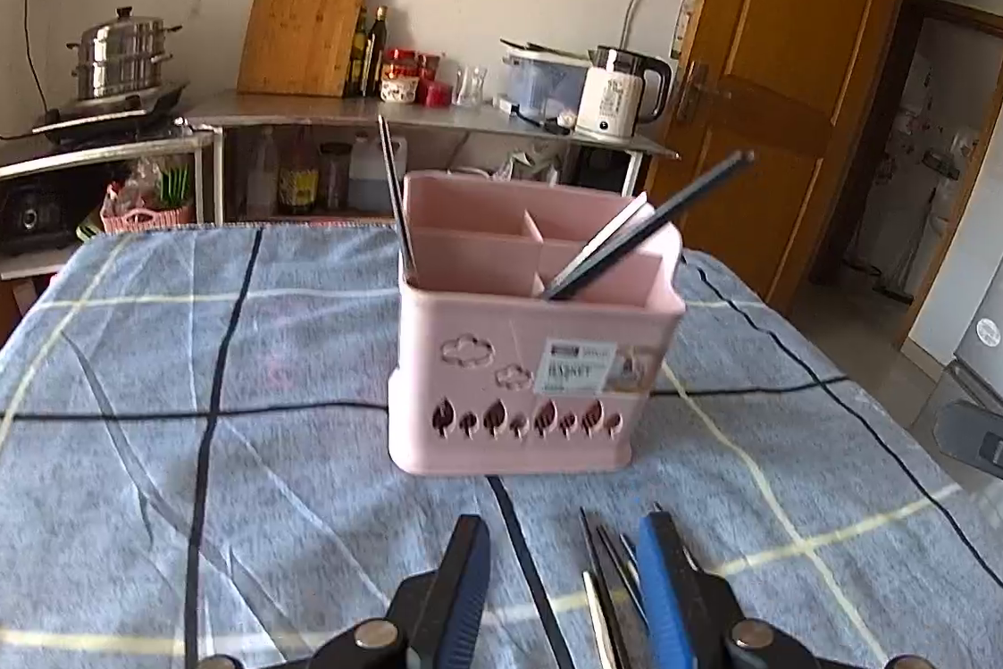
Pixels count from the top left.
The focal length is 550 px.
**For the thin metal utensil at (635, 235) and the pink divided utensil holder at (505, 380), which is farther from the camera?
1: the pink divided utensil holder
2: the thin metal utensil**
1

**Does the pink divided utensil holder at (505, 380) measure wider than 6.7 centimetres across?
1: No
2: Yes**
2

